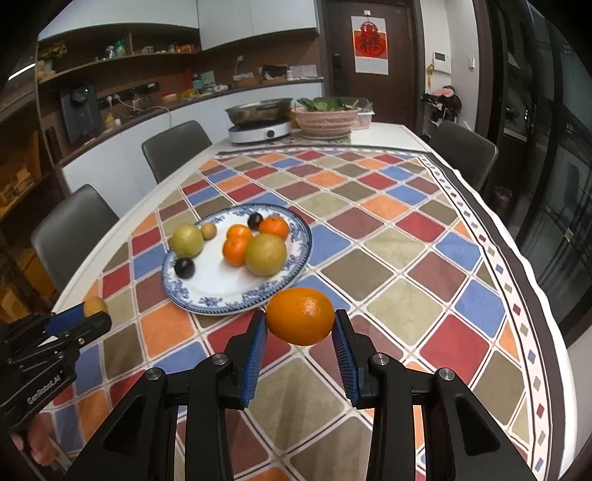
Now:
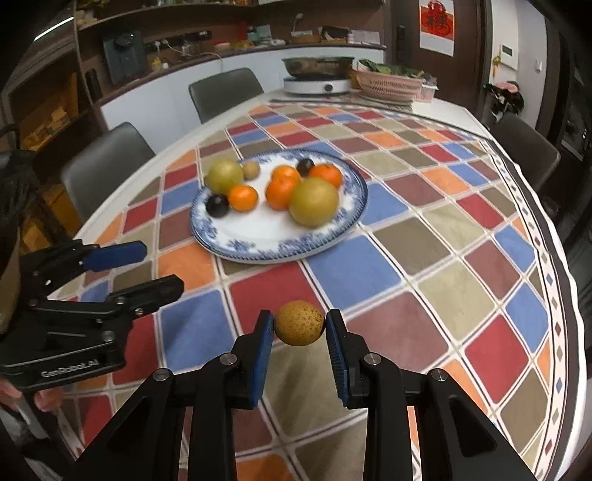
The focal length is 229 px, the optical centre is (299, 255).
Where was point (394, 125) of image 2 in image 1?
[334, 162]
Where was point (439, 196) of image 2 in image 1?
[378, 224]
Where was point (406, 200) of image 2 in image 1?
[348, 235]
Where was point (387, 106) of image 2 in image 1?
[327, 141]
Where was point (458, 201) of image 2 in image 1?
[397, 223]
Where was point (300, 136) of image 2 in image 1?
[249, 189]
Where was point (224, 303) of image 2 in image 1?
[206, 351]
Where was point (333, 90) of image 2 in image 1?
[275, 134]
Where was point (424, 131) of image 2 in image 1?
[363, 161]
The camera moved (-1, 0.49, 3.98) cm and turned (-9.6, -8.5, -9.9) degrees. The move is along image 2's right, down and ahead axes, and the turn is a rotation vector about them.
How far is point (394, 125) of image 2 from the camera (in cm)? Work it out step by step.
In image 1: (334, 162)
Lens distortion: too large to triangulate
Depth by eye ≈ 43.2 cm
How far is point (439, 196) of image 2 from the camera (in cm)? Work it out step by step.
In image 1: (378, 224)
Lens distortion: too large to triangulate
Depth by eye ≈ 26.3 cm
